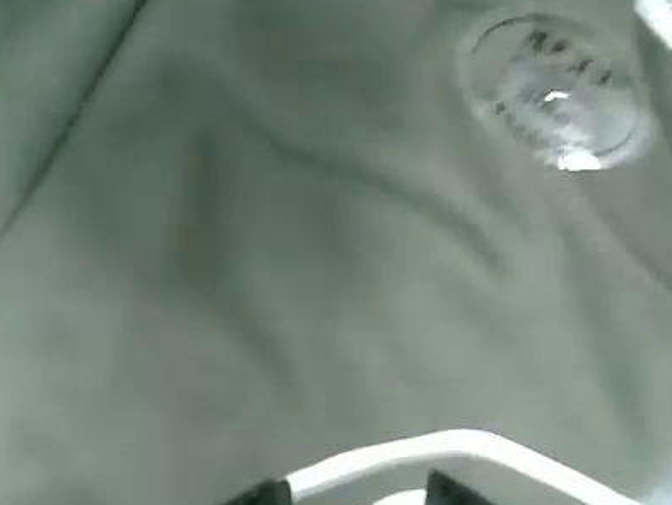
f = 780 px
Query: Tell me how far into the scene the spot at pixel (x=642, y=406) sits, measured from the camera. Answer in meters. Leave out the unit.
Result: 0.158
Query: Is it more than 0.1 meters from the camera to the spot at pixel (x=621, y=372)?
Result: yes
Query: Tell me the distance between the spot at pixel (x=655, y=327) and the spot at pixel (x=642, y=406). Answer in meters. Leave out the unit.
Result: 0.020
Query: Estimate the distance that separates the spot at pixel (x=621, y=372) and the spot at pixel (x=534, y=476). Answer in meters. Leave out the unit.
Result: 0.031
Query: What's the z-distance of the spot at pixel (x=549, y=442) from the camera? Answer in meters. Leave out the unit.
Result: 0.165
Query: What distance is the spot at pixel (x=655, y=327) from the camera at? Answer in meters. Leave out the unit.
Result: 0.148
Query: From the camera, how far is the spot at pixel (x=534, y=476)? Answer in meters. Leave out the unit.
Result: 0.167
